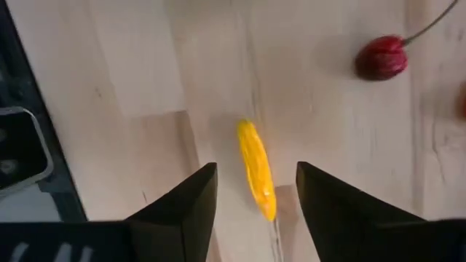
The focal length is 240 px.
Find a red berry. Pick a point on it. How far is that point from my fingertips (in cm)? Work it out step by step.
Where the fingertips would meet: pixel (260, 171), depth ≈ 10.9 cm
Red berry: pixel (381, 58), depth ≈ 11.1 cm
Forward = object depth - fingertip depth = 11.1 - 10.9 = 0.2 cm
Right of the fingertips ≈ 5.8 cm
Down from the fingertips ≈ -5.3 cm
Distance = √(forward² + right² + down²) = √(0.2² + 5.8² + (-5.3)²) = 7.9 cm
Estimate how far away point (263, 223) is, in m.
0.16
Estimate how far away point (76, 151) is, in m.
0.16
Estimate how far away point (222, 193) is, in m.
0.16
